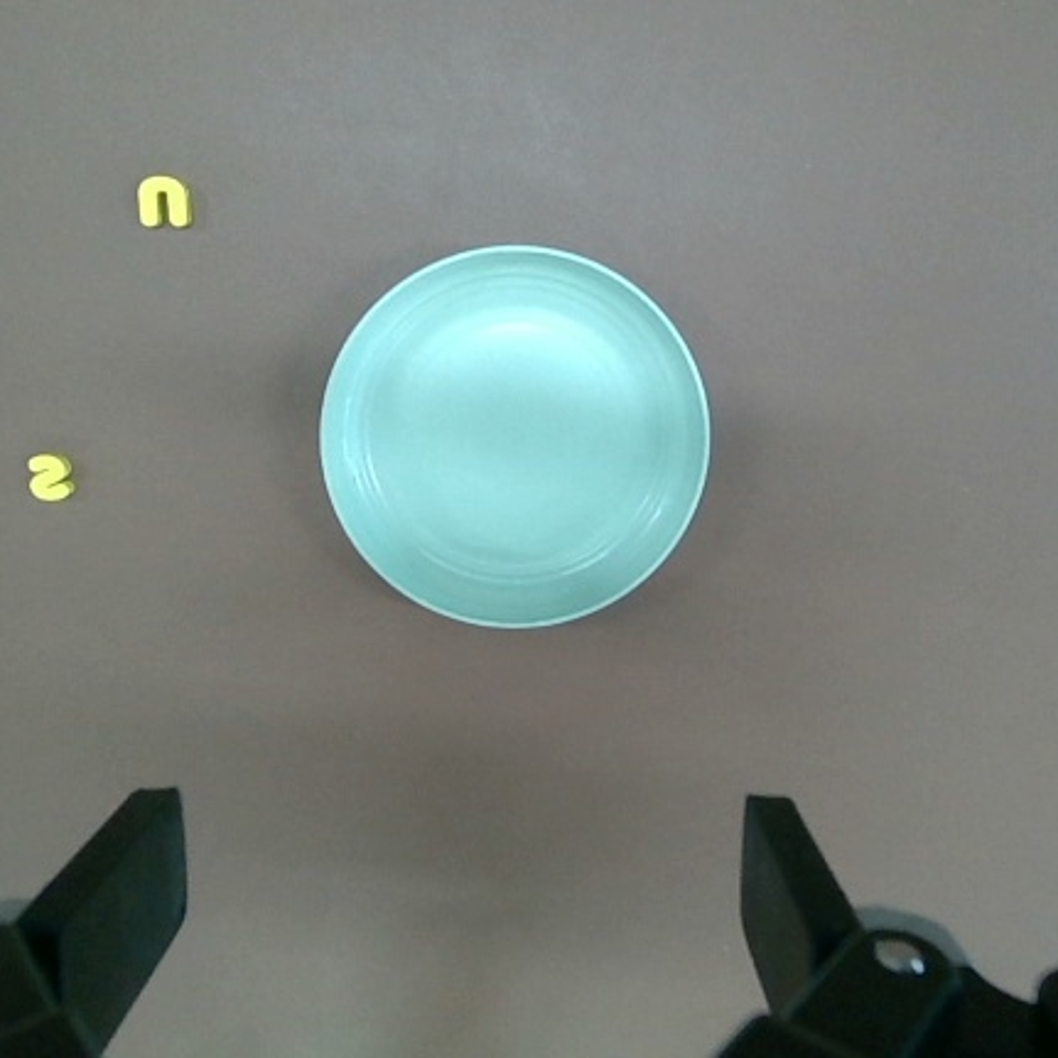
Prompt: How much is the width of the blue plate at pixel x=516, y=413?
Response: ~19.6 centimetres

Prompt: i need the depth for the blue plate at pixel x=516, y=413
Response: ~50.2 centimetres

